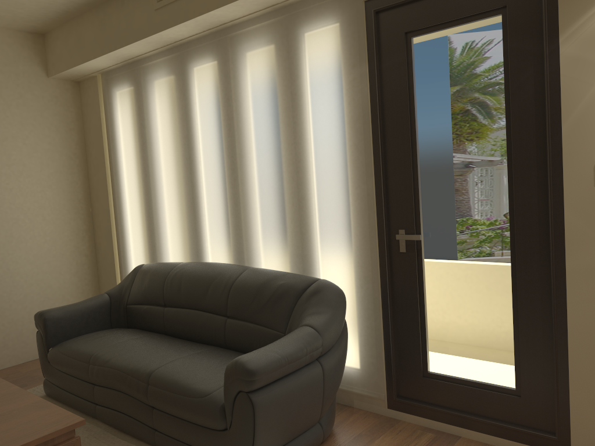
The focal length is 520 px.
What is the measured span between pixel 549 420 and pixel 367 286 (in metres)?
1.16

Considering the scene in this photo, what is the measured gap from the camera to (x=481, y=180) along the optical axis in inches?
106

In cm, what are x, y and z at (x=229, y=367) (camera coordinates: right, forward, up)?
(-32, 244, -68)

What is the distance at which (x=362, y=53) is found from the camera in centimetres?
297

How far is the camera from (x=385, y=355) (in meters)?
3.11

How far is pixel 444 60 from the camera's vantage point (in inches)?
108

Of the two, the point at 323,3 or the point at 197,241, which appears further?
the point at 197,241

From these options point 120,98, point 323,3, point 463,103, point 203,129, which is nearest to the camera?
point 463,103

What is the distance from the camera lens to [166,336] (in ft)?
11.8

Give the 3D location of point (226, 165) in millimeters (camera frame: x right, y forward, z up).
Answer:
(-521, 3806, 423)

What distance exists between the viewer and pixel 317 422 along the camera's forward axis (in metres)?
2.84

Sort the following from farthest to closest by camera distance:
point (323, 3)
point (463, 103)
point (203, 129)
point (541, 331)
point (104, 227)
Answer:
point (104, 227)
point (203, 129)
point (323, 3)
point (463, 103)
point (541, 331)

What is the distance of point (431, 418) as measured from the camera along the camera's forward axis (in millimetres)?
2950

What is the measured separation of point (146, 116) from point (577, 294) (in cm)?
350

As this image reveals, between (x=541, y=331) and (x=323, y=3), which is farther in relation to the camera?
(x=323, y=3)

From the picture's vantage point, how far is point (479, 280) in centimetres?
275

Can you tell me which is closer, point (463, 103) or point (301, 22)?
point (463, 103)

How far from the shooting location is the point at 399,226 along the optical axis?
9.79 feet

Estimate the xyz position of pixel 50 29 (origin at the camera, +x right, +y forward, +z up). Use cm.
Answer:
(-225, 469, 176)

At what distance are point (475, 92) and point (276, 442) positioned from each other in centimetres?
203

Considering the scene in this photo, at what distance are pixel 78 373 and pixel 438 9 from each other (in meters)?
3.11

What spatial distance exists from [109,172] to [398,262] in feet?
10.4

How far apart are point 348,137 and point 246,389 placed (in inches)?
61.6
